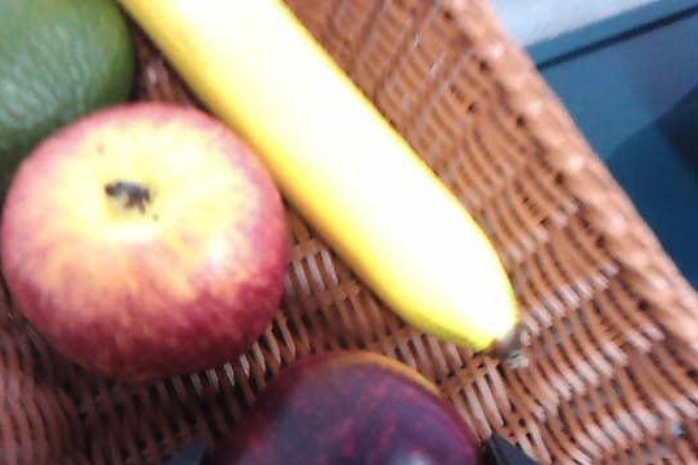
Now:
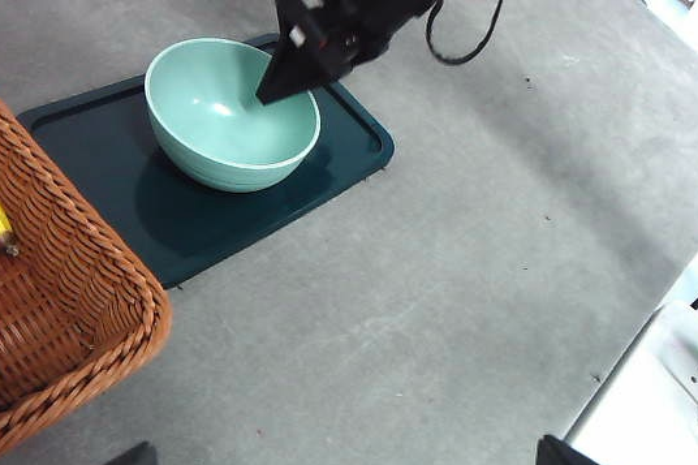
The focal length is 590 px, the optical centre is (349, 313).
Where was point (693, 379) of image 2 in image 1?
out of view
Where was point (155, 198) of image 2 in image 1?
[689, 231]
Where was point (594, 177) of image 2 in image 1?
out of view
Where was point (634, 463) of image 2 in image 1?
out of view
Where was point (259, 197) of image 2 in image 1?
out of view
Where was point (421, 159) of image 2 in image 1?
out of view
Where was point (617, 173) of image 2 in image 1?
out of view
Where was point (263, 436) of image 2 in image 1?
out of view
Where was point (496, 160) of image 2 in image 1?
out of view
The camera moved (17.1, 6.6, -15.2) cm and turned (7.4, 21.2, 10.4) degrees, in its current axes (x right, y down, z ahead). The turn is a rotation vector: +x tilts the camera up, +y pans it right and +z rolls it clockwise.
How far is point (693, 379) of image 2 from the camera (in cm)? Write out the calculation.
In image 1: out of view, so can't triangulate
Depth ≈ 51.8 cm
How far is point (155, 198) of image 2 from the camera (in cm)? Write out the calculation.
In image 1: (689, 231)
Lens distortion: small
Corrected for the turn = (689, 231) rotated by (-7.4, -21.2, -10.4) degrees = (428, 280)
Shift in x = 428 − 155 = 273 px
Pixels from centre = 428 − 349 = 79 px
Depth = (focal length × move right − pixels from centre × move ahead) ÷ shift = (590 × 17.1 − 79 × (-15.2)) ÷ 273 = (10089 − (-1200.8)) ÷ 273 = 11289.8 ÷ 273 = 41.4 cm
